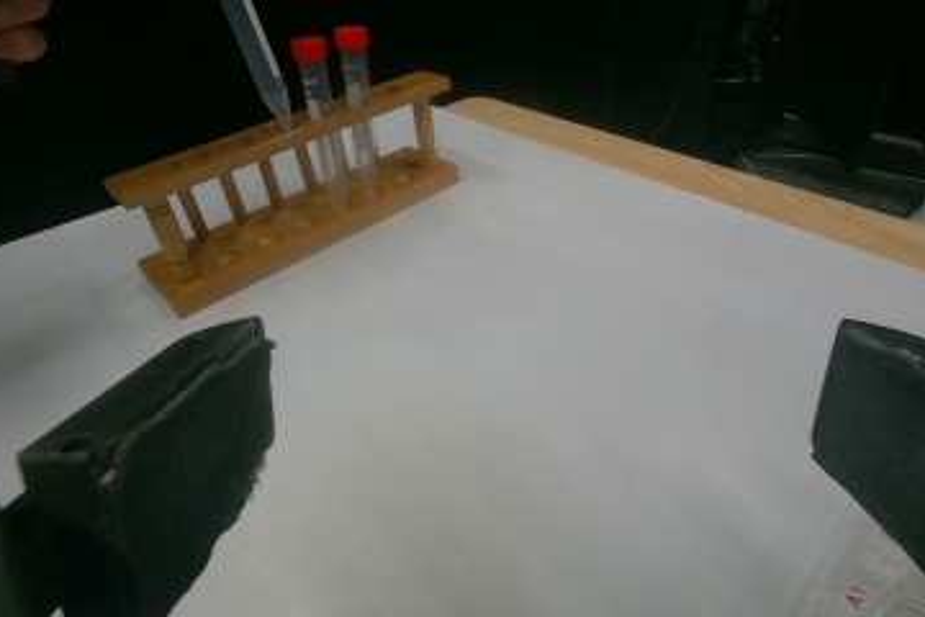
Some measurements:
Physically, the wooden tube rack is about 0.215 m in length.
The estimated width of the wooden tube rack is 0.087 m.
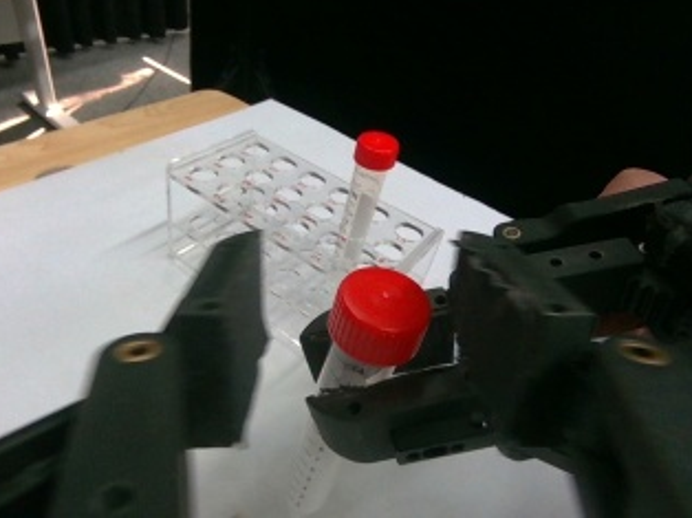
The estimated width of the red cap located at (382, 311) is 0.020 m.
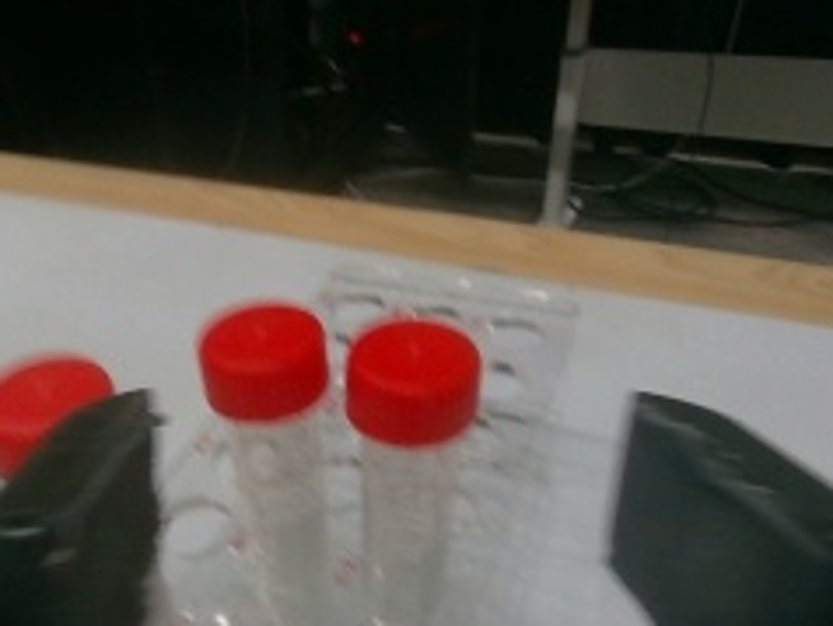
The estimated width of the small red cap located at (411, 361) is 0.019 m.
